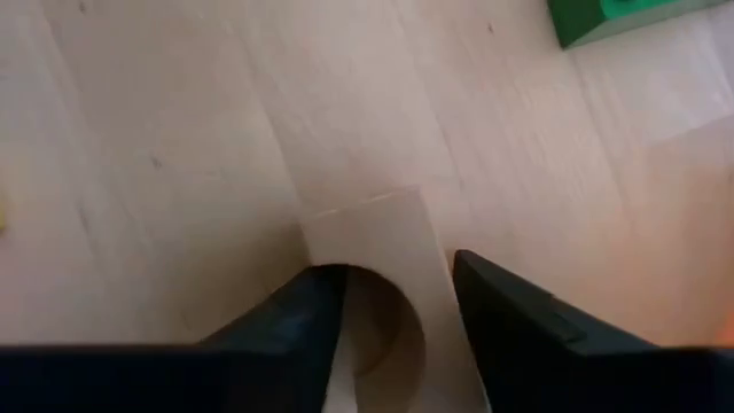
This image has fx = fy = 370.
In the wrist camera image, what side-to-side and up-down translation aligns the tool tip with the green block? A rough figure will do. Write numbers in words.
Five centimetres right, then seven centimetres up
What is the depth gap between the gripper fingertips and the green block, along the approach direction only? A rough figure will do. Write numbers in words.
Two centimetres
